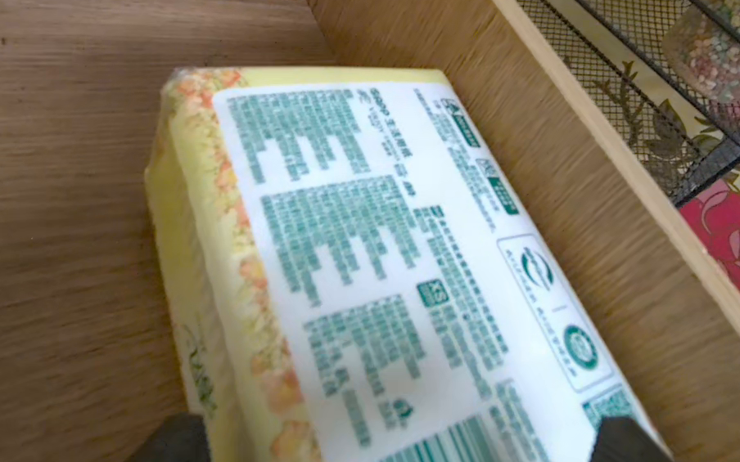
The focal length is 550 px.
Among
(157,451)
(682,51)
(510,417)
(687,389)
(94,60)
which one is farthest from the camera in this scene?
(682,51)

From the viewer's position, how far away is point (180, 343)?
0.440ft

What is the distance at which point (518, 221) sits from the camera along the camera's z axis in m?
0.147

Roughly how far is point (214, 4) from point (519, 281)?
171 mm

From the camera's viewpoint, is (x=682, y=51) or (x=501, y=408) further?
(x=682, y=51)

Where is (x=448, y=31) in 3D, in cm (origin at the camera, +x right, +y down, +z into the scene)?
(2.7, -6.5, 18.0)

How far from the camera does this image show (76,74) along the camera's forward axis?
0.181 m

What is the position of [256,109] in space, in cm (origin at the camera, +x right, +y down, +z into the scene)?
(-2.7, -2.8, 13.2)

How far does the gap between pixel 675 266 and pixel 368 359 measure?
7.8 cm

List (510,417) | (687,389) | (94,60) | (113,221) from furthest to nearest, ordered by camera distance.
(94,60) → (113,221) → (687,389) → (510,417)

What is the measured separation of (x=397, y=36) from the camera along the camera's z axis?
0.664ft

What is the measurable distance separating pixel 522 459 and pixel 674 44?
1.091ft

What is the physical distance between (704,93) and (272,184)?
337mm

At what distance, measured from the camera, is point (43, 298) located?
5.69 inches

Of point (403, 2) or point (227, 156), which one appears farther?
point (403, 2)

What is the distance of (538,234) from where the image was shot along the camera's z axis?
0.496 ft

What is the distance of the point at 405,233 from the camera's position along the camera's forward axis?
0.128m

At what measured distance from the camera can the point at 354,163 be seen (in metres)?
0.134

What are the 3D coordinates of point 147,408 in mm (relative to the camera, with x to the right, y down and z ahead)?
(-53, 39, 143)

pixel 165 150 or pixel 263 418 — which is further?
pixel 165 150

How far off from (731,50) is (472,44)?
0.811 feet

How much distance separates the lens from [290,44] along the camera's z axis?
0.234m
